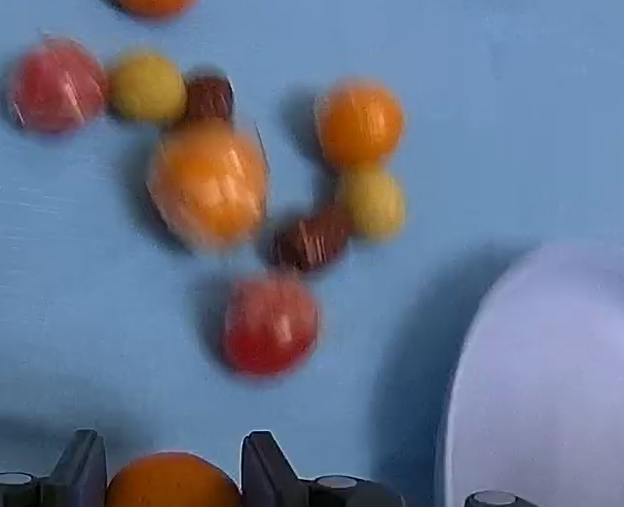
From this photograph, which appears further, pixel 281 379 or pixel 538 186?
pixel 538 186

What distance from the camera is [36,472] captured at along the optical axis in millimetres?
185

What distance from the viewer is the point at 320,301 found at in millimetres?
254

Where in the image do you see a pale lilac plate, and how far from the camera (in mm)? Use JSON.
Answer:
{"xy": [599, 402], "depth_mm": 293}

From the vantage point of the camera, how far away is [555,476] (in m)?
0.27

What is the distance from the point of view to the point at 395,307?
0.27 meters

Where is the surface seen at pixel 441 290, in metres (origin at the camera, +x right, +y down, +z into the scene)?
(0.051, 0.014, 0.283)

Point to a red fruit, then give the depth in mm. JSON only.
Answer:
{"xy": [270, 326], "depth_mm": 217}

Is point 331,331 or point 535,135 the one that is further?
point 535,135

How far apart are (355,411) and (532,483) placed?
80mm

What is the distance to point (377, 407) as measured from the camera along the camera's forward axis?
0.25 metres

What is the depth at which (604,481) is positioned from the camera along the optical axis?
277 mm

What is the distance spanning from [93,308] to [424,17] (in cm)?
23.2

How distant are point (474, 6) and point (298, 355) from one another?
0.806ft

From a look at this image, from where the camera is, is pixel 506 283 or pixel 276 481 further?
pixel 506 283

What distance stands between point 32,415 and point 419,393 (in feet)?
0.44

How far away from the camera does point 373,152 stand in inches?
10.59

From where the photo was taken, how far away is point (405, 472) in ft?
0.79

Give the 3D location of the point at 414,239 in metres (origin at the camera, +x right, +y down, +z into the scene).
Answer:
(0.041, -0.005, 0.287)
